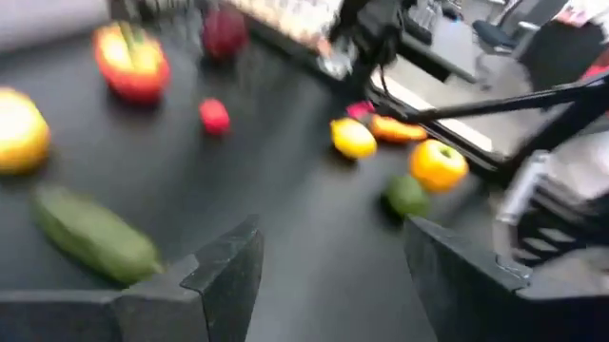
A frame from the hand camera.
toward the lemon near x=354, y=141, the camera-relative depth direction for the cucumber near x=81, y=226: farther
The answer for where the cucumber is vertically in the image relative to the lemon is down.
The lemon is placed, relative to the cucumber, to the right in this shot.
